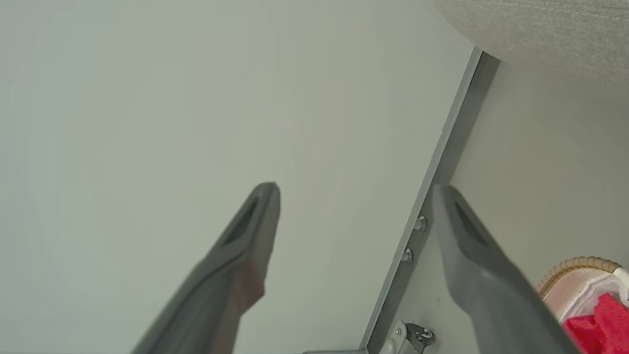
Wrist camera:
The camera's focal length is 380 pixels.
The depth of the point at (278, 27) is 26 in.
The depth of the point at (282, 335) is 39 in.
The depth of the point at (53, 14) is 23 in.
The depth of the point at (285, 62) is 27 in.
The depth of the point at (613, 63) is 8 in.
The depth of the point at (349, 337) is 41 in.
